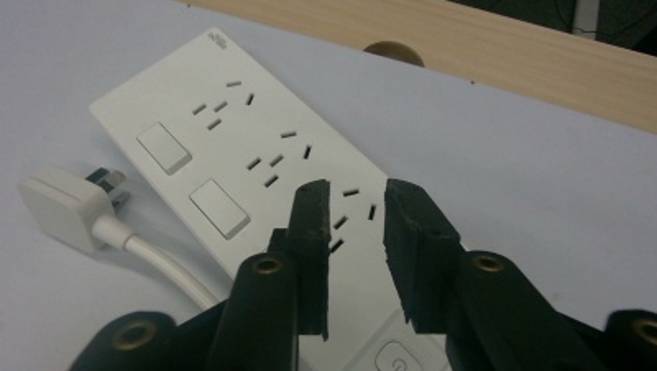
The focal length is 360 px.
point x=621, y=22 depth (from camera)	1068 mm.
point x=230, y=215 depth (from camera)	162 mm.
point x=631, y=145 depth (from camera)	216 mm.
